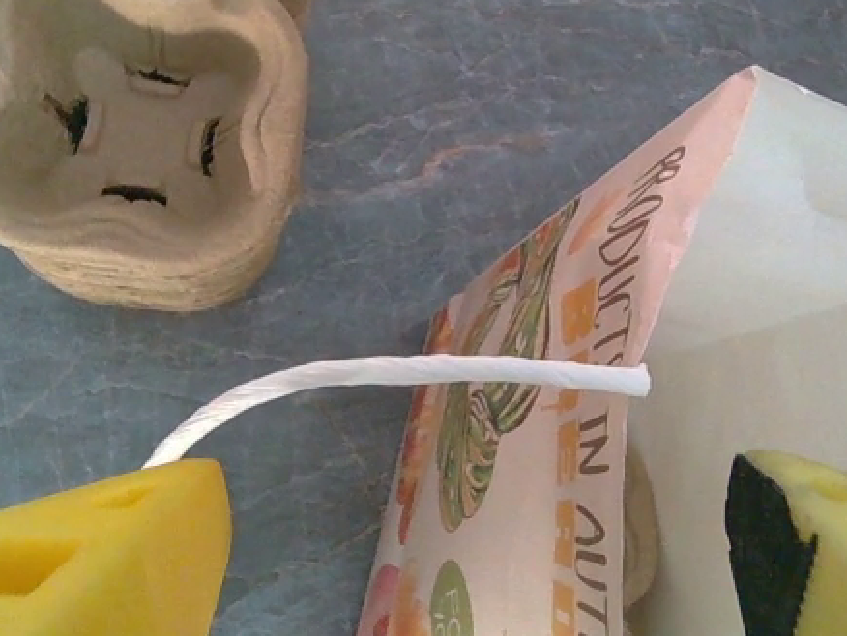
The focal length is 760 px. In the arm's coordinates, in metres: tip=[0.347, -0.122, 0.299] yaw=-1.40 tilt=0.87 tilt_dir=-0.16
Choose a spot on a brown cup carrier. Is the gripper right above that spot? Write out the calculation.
Brown cup carrier: at (118, 118)
Where the gripper would land: (257, 492)
Gap right in the image ≈ -0.070 m
Gap up in the image ≈ 0.128 m
Image right, in the arm's axes = (cos(yaw), sin(yaw)) = (cos(-1.40), sin(-1.40)) = (0.170, -0.985)
Image up, in the arm's axes = (-sin(yaw), cos(yaw)) = (0.985, 0.170)
Move = gap right × image right + gap up × image up = -0.070 × (0.170, -0.985) + 0.128 × (0.985, 0.170) = (0.114, 0.091) m
New position = tip + move = (0.347, -0.122) + (0.114, 0.091) = (0.461, -0.031) m
Length of the move = √(0.114² + 0.091²) = 0.146 m
Lined up (within 0.02 m)? 0.146 ≥ 0.02, so no
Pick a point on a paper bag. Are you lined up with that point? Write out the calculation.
Paper bag: at (842, 289)
Where the gripper would land: (257, 492)
Gap right in the image ≈ 0.164 m
Gap up in the image ≈ 0.063 m
Image right, in the arm's axes = (cos(yaw), sin(yaw)) = (cos(-1.40), sin(-1.40)) = (0.170, -0.985)
Image up, in the arm's axes = (-sin(yaw), cos(yaw)) = (0.985, 0.170)
Move = gap right × image right + gap up × image up = 0.164 × (0.170, -0.985) + 0.063 × (0.985, 0.170) = (0.090, -0.151) m
New position = tip + move = (0.347, -0.122) + (0.090, -0.151) = (0.437, -0.273) m
Length of the move = √(0.090² + (-0.151)²) = 0.176 m
Lined up (within 0.02 m)? 0.176 ≥ 0.02, so no
